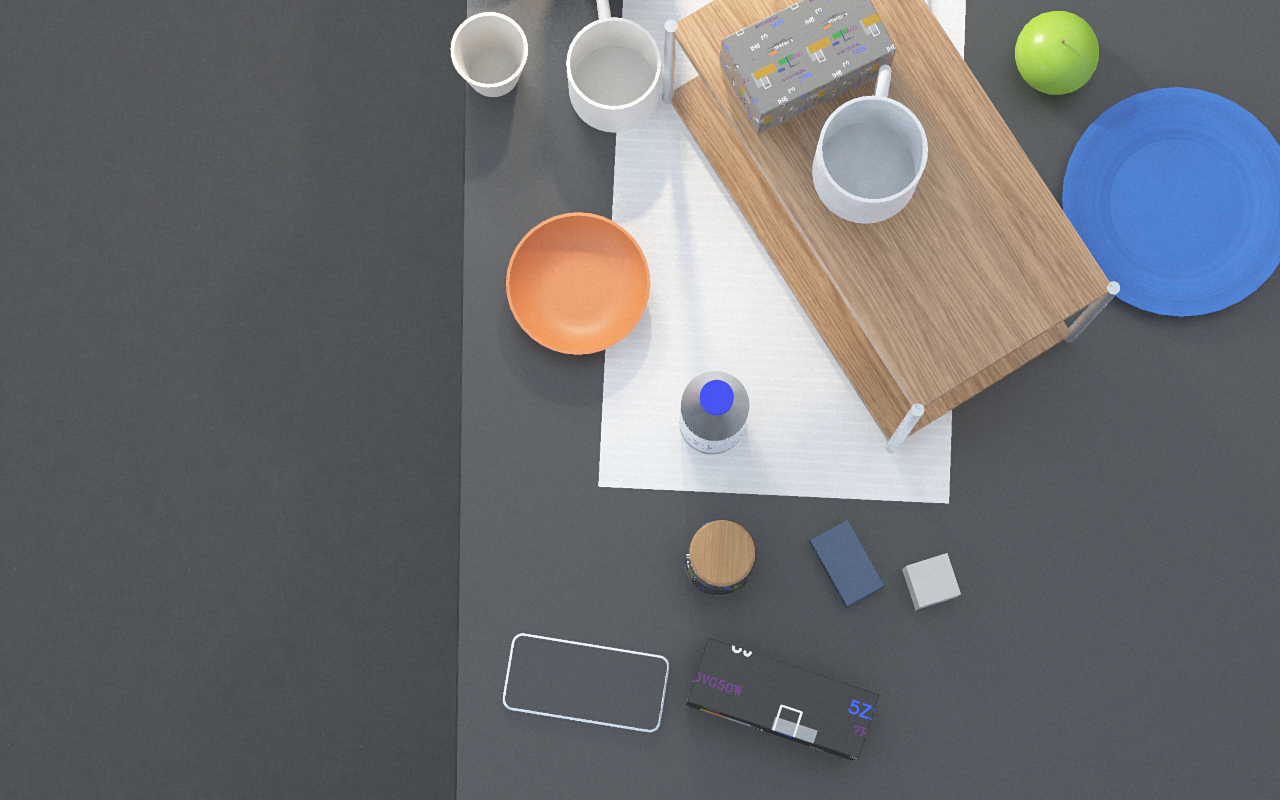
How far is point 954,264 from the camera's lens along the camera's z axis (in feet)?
8.03

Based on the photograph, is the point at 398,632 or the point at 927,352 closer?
the point at 927,352

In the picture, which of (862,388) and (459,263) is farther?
(459,263)

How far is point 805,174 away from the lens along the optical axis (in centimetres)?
245.8

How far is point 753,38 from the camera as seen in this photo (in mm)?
2400

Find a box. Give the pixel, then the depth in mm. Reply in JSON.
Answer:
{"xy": [782, 699], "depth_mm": 2559}

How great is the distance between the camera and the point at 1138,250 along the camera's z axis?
8.870 ft

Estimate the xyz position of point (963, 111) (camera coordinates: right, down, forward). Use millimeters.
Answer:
(277, -247, 2466)

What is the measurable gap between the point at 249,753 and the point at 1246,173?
4.359 ft

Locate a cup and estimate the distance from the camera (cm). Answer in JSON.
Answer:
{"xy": [489, 53], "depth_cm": 273.0}

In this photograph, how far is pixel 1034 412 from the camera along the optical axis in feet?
8.81

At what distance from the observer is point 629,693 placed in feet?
8.66

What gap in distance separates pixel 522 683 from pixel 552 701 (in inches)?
1.27

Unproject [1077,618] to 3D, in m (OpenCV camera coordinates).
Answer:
(0.404, 0.202, 2.659)

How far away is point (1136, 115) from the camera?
2712 mm

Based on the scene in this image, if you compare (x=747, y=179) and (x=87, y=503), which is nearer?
(x=747, y=179)

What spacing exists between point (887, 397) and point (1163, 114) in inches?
14.90

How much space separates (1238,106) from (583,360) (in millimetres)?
662

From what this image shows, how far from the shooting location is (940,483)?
2.68m
